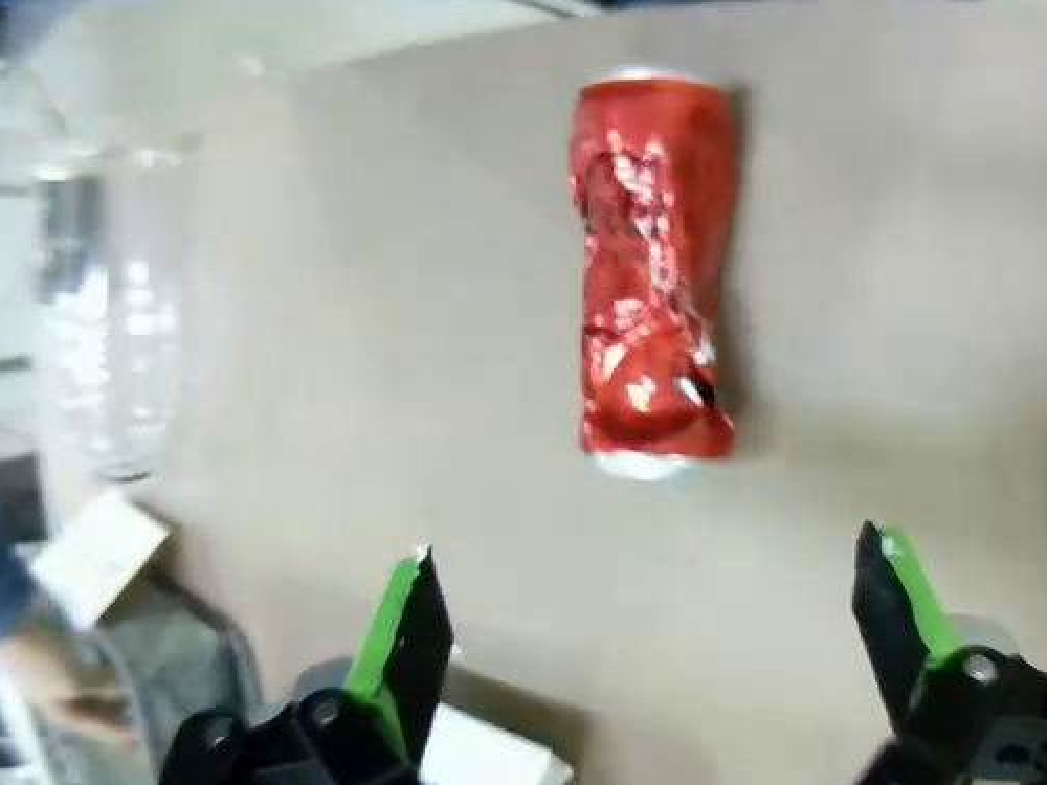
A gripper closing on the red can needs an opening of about 43 mm.
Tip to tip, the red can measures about 127 mm.
